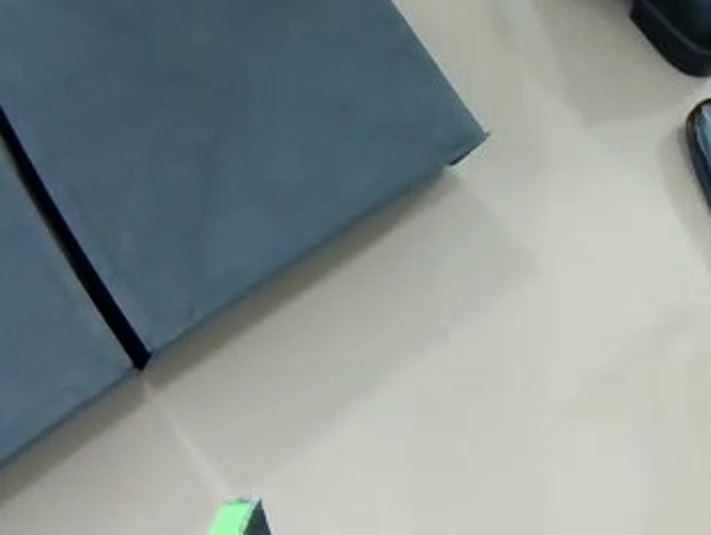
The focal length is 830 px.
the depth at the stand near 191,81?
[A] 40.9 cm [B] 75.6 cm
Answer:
[A]
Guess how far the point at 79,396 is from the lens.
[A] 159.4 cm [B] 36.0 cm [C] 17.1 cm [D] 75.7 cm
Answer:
[B]
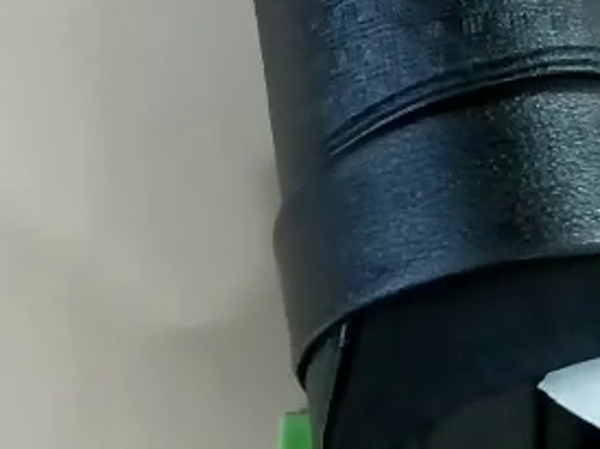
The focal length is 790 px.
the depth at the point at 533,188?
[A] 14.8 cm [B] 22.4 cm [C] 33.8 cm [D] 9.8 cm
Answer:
[D]
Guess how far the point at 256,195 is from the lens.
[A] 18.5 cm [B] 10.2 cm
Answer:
[A]
